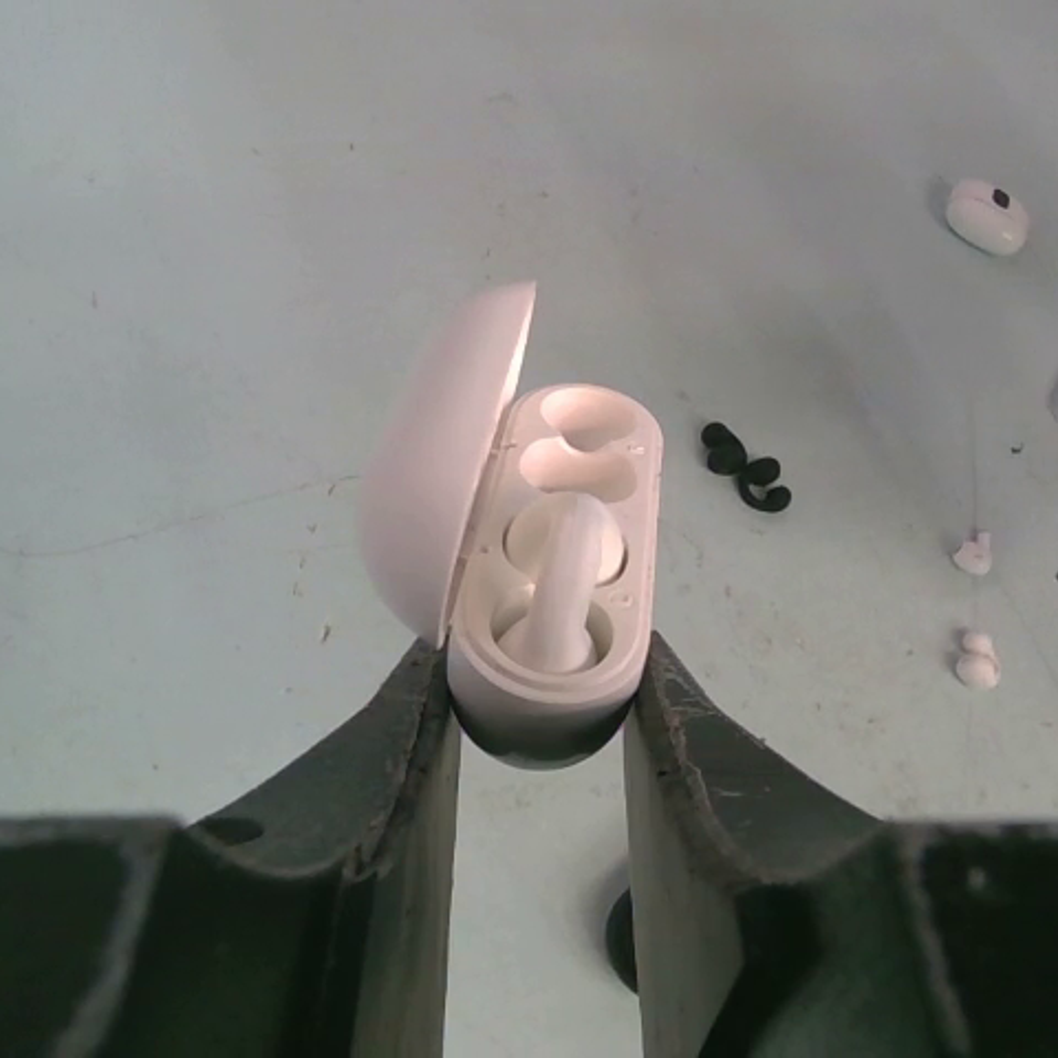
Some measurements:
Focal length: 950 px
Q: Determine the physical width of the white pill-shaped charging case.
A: Roughly 3.9 centimetres
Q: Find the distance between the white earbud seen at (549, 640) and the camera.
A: Roughly 11.0 centimetres
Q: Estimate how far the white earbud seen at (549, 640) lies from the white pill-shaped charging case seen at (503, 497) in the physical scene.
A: Roughly 2.4 centimetres
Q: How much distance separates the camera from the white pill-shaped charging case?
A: Roughly 12.6 centimetres
